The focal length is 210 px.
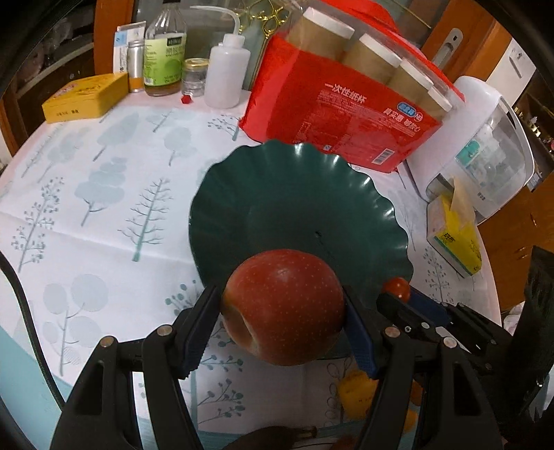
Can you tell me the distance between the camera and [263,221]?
20.6 cm

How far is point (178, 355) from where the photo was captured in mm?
61

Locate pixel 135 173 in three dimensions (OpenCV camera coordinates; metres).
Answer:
(-0.158, -0.069, 0.195)

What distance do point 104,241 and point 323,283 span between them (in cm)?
19.1

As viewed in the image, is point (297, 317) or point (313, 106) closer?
point (297, 317)

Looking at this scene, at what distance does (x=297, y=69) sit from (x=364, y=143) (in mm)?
150

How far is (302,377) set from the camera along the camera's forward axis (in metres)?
0.149

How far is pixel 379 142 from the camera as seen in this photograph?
0.265 meters

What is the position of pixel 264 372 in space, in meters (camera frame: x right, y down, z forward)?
(-0.009, 0.109, 0.144)

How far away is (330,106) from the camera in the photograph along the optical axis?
21.0 centimetres

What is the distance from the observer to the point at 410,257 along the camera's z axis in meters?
0.256

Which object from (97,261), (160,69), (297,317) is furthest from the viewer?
(160,69)

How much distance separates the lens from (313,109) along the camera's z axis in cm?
21.6

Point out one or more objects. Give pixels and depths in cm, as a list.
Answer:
- small round red tomato [397,289]: 14.8 cm
- dark green scalloped plastic plate [277,194]: 22.7 cm

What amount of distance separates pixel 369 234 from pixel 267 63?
23.0cm

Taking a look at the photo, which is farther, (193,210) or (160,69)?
(160,69)

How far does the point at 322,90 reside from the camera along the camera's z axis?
0.622 ft

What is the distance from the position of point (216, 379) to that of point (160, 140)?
0.901 ft
